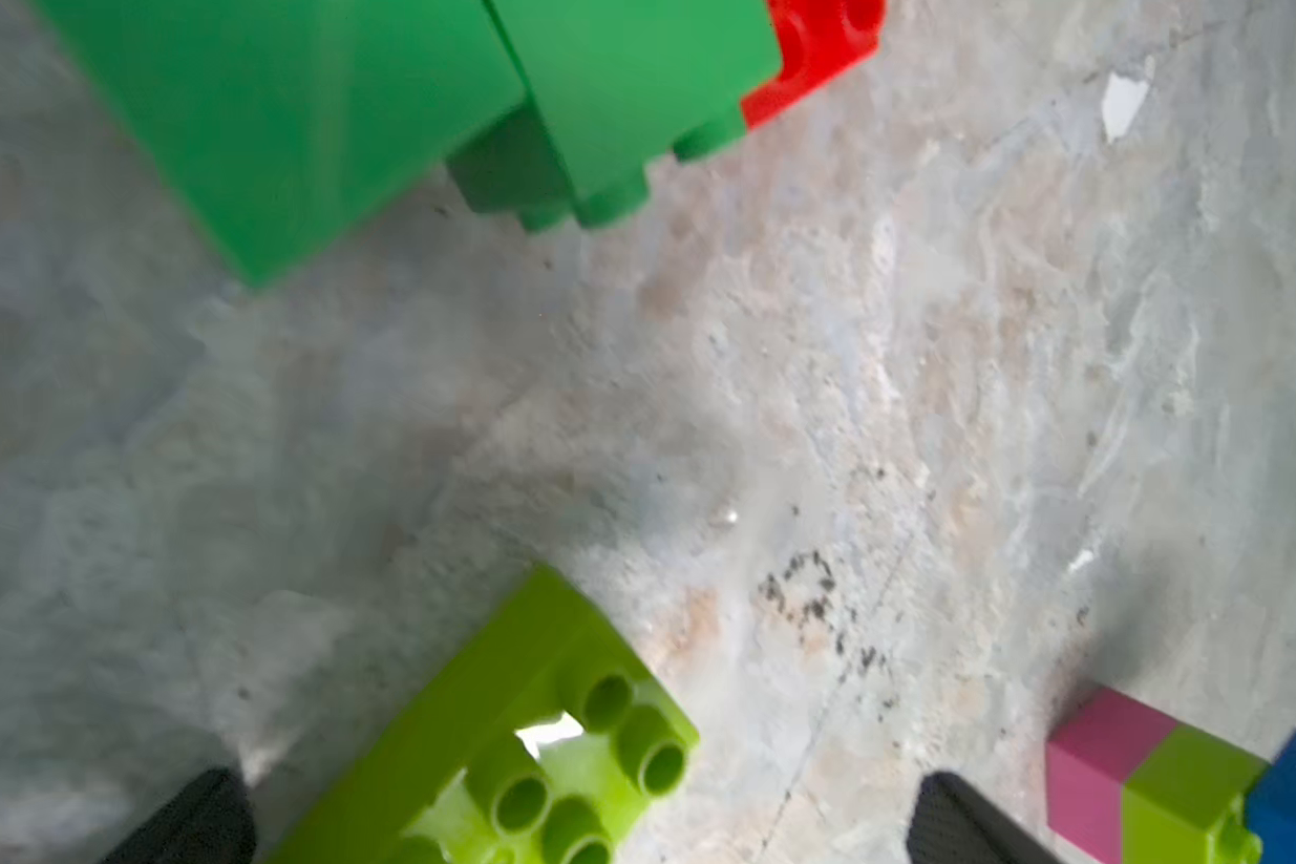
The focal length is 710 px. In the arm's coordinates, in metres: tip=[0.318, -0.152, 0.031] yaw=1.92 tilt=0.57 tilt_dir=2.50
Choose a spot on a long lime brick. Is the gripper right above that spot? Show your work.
Long lime brick: pixel (487, 821)
Going straight down, the gripper lands at: (564, 773)
Gap right in the image ≈ -0.012 m
Gap up in the image ≈ -0.002 m
Image right, in the arm's axes = (cos(yaw), sin(yaw)) = (cos(1.92), sin(1.92)) = (-0.342, 0.940)
Image up, in the arm's axes = (-sin(yaw), cos(yaw)) = (-0.940, -0.342)
Move = gap right × image right + gap up × image up = -0.012 × (-0.342, 0.940) + (-0.002) × (-0.940, -0.342) = (0.006, -0.011) m
Target = tip + move = (0.318, -0.152) + (0.006, -0.011) = (0.324, -0.163) m
Distance to move = √(0.006² + (-0.011)²) = 0.013 m
Lined up (within 0.02 m)? 0.013 < 0.02, so yes
